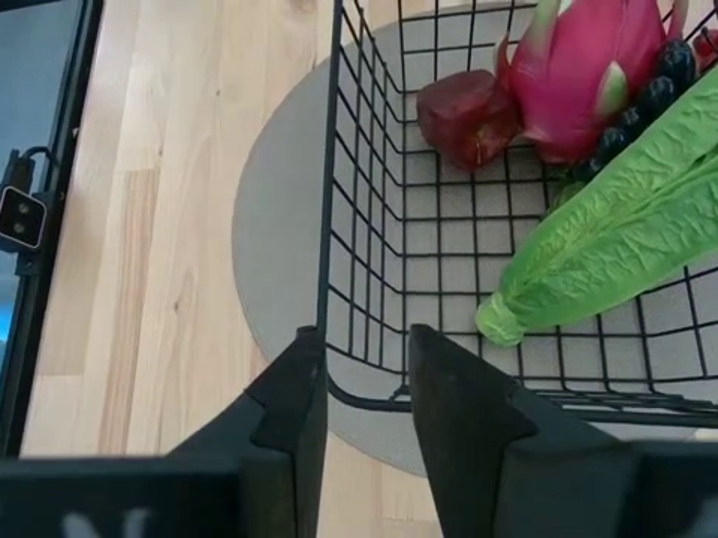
Input: I'm trying to figure out if the spot at (x=584, y=144) or the spot at (x=400, y=120) is closer to the camera. Which? Answer in JSON.
Output: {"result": "spot at (x=584, y=144)"}
Input: How far back from the lens is the dark red fruit at (x=468, y=117) in m? Round it. Answer in JSON.
Output: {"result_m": 0.32}
Input: how far is it the spot at (x=400, y=120) to the dark red fruit at (x=468, y=117)
Answer in m. Round it. Answer in JSON.
Output: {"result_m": 0.09}
Input: How far off is the spot at (x=395, y=419) from whoever took this picture in m? Round it. Answer in JSON.
Output: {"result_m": 0.33}
Input: Distance of the spot at (x=606, y=196) from the lens in m? Round it. Answer in JSON.
Output: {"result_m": 0.25}
Input: Work out how far the spot at (x=409, y=305) is from the spot at (x=395, y=419). Answer in m. Round it. Answer in JSON.
Output: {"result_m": 0.08}
